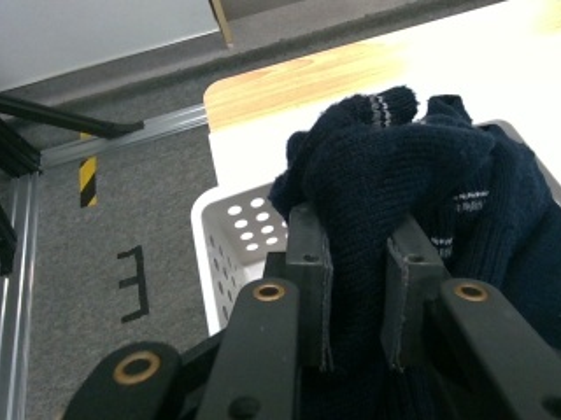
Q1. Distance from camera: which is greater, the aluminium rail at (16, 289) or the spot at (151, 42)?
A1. the spot at (151, 42)

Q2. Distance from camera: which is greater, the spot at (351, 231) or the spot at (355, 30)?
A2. the spot at (355, 30)

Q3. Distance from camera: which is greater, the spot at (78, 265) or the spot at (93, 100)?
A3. the spot at (93, 100)

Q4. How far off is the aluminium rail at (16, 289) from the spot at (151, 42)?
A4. 864 mm

